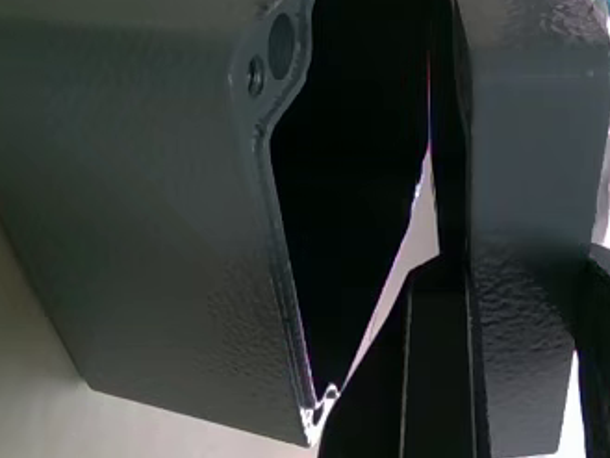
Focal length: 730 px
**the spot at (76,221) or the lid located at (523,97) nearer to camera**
lid located at (523,97)

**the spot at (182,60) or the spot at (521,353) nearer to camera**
spot at (182,60)

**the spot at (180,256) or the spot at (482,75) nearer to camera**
spot at (482,75)

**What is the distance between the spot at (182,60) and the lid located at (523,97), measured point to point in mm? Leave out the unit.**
35

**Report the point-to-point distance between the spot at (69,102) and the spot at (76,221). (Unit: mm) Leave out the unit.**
19

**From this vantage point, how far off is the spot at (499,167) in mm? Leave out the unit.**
80

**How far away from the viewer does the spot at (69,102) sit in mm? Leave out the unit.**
84

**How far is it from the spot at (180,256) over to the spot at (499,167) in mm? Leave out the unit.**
41

